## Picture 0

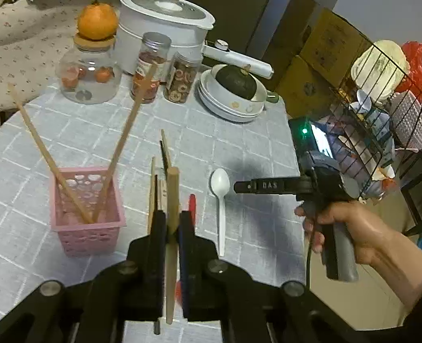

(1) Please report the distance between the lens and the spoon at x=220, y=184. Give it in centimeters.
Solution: 44.3 cm
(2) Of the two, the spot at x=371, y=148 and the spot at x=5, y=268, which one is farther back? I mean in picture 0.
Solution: the spot at x=371, y=148
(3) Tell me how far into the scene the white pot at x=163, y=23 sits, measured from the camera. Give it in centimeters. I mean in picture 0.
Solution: 43.2 cm
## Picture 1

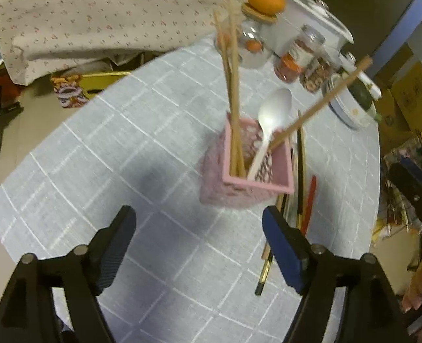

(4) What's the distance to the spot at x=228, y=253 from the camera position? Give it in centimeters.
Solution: 24.5 cm
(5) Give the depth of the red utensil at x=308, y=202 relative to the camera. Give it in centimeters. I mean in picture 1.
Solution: 30.9 cm
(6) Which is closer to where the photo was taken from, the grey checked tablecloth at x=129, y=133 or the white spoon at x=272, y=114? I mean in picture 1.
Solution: the white spoon
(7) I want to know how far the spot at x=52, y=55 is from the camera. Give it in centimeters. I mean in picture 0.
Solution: 51.7 cm
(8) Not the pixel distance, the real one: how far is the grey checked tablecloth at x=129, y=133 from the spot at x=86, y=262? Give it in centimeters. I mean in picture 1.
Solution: 22.6 cm
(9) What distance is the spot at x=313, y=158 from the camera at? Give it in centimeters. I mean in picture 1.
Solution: 35.4 cm
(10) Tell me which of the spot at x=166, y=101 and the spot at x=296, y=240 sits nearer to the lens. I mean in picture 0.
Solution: the spot at x=296, y=240
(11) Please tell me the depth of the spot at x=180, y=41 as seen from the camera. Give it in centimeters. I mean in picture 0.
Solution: 47.3 cm
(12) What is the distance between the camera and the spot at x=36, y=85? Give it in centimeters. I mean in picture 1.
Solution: 48.0 cm
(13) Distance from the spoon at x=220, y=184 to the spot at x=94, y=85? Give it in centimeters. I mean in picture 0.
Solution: 30.5 cm
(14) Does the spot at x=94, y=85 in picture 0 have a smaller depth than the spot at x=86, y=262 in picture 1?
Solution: no
